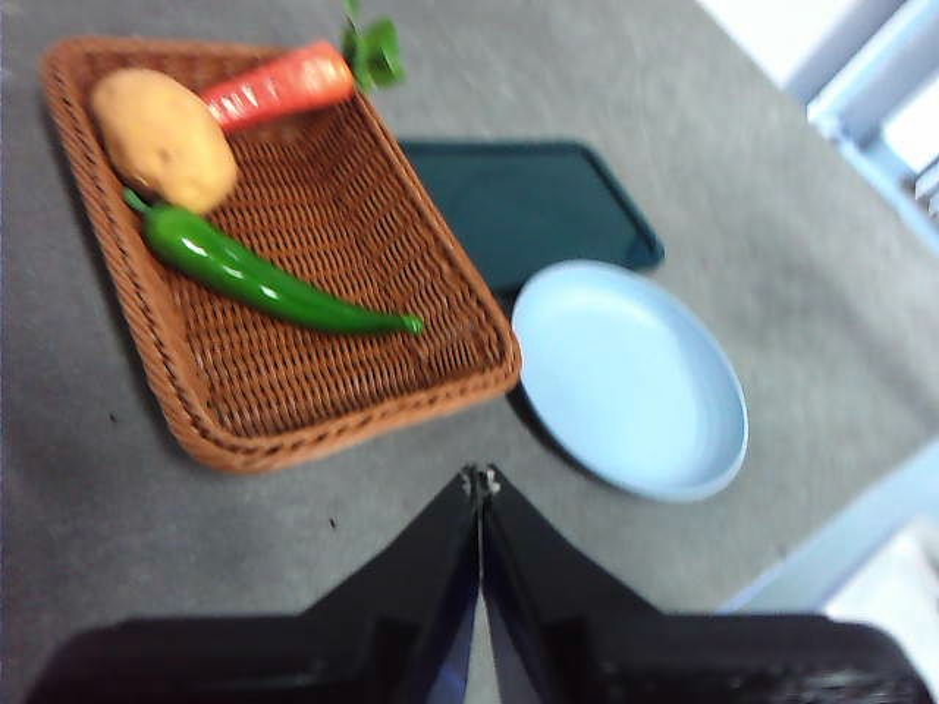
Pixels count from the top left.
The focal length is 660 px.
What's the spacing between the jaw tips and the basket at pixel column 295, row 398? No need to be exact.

26 centimeters

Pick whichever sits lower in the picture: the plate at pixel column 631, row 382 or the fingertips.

the fingertips

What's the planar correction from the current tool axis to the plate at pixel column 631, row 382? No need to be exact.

11 centimeters to the right, then 12 centimeters down

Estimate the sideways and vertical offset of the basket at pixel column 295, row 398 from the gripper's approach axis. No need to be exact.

10 centimeters to the left, then 8 centimeters down

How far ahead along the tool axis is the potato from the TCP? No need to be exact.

26 centimeters

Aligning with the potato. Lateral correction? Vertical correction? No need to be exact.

17 centimeters to the left, then 6 centimeters up

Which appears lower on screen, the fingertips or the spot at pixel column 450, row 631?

the spot at pixel column 450, row 631

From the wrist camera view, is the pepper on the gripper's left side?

yes

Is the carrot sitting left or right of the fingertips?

left

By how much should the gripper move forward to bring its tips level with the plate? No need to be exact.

35 centimeters

